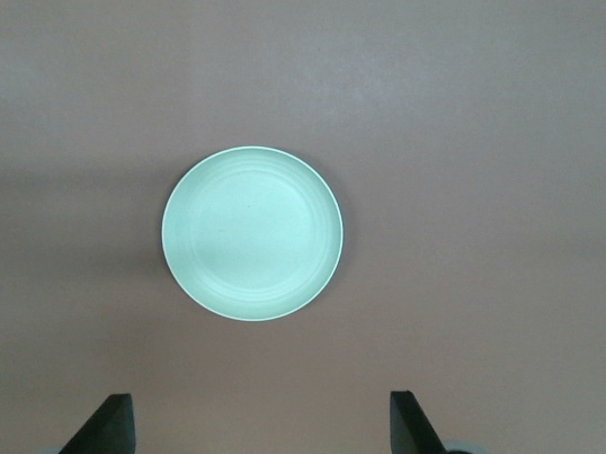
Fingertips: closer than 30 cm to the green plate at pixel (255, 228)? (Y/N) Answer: N
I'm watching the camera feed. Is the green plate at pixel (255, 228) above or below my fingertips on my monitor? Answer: above
